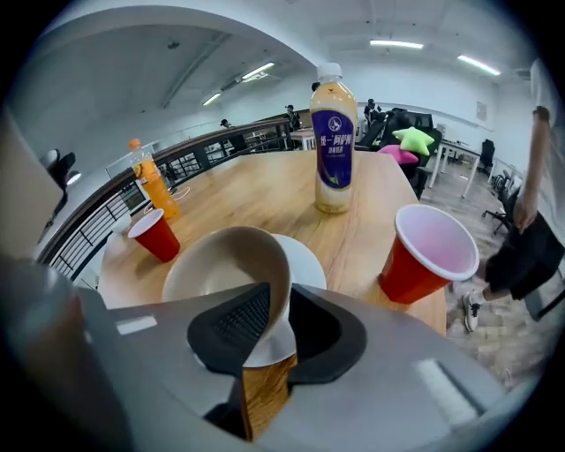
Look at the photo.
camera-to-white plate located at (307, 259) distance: 0.15 m
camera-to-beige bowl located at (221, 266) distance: 0.15 m
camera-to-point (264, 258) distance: 0.14 m
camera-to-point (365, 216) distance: 0.20 m
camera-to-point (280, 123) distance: 1.46 m
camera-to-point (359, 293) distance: 0.12 m
